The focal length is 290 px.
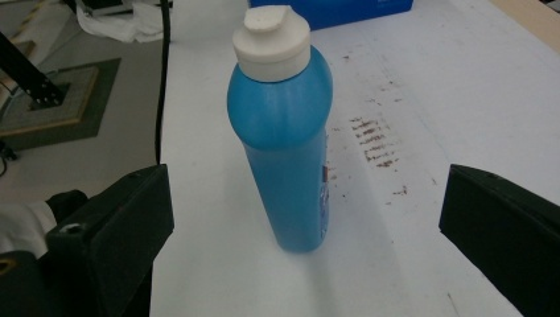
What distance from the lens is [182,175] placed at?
0.32 m

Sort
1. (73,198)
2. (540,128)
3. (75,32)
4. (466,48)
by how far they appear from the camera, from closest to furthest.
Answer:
(540,128)
(466,48)
(73,198)
(75,32)

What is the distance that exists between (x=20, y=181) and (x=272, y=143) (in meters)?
1.56

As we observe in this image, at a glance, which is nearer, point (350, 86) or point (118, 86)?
point (350, 86)

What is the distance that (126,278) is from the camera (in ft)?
0.22

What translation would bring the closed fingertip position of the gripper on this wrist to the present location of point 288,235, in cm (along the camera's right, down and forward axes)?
(-0.2, 5.2, 10.6)

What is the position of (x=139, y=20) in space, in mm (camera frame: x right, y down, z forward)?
(-863, -849, 1757)

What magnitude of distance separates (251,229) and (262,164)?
0.14 meters

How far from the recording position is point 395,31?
16.55 inches

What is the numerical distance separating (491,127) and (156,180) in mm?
344

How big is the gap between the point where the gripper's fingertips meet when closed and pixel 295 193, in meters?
0.05

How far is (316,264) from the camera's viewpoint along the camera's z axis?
0.24 m

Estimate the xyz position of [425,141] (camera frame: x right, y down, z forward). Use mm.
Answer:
(155, -17, 302)

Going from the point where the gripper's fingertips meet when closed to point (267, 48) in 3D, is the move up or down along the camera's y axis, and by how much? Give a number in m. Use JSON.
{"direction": "up", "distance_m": 0.049}

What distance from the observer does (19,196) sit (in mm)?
1179

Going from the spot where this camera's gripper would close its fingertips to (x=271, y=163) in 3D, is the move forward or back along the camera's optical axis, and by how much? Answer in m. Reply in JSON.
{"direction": "forward", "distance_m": 0.027}

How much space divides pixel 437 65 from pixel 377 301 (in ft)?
0.99

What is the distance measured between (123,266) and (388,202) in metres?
0.24

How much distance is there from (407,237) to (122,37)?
6.692 feet

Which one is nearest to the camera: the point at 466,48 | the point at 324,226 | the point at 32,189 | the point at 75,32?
the point at 324,226

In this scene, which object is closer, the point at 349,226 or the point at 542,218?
the point at 542,218

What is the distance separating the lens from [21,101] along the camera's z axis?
1.51m

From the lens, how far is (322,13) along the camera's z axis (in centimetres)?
42.6

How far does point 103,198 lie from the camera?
0.231 feet

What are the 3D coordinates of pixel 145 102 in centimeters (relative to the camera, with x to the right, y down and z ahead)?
(-66.6, -27.8, 142.7)

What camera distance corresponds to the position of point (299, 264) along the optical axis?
245 mm

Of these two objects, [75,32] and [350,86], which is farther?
[75,32]
